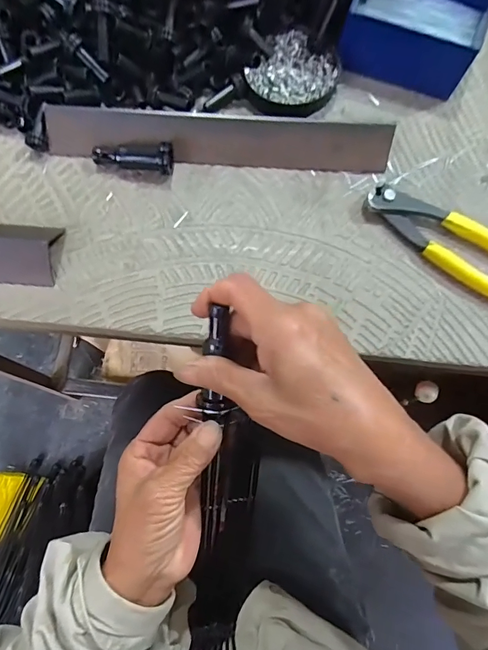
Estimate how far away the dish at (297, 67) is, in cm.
35.1
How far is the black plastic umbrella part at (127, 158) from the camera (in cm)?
33.1
